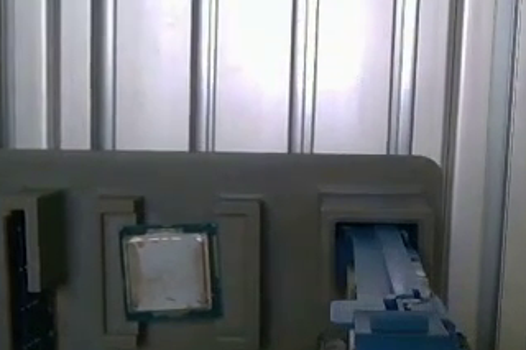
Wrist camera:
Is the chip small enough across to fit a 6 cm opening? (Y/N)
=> Y
